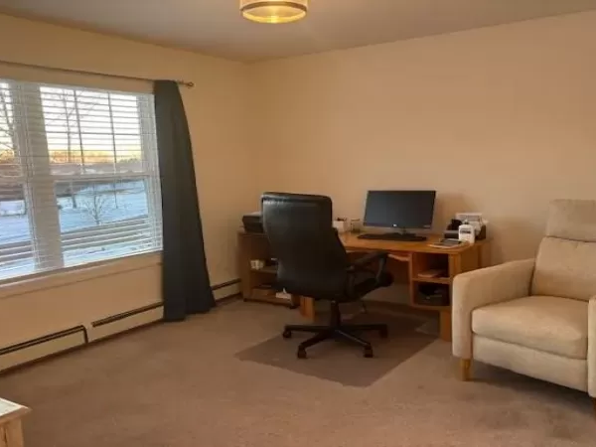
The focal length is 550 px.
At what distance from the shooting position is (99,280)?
400 cm

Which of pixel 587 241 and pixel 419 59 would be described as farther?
pixel 419 59

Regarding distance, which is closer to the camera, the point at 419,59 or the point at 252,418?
the point at 252,418

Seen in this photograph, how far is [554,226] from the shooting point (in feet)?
10.6

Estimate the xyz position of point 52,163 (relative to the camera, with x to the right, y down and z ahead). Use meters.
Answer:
(-1.64, -0.40, 3.72)

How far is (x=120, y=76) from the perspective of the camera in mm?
4046

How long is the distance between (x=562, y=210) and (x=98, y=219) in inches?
124

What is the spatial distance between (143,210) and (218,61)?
149 centimetres

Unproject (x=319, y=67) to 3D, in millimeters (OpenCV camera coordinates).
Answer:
(185, -1348, 4711)

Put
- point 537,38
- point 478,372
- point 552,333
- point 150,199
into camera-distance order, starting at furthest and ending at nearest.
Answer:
point 150,199, point 537,38, point 478,372, point 552,333

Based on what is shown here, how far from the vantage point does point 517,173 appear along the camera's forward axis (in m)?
3.86

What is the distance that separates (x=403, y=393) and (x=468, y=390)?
1.11 ft

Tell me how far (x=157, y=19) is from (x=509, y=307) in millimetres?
2720

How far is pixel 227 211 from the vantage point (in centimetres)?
501

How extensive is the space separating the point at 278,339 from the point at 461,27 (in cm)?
256

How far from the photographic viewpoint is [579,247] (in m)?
3.07

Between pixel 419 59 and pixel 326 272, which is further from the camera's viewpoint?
pixel 419 59

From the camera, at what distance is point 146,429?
2.63 metres

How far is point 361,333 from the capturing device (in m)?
3.84

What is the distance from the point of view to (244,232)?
15.7 feet

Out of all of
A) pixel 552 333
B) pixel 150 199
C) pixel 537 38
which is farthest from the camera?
pixel 150 199

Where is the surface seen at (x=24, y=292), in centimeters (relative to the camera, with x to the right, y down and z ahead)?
(-174, 44, 355)

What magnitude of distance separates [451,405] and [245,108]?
3385 mm
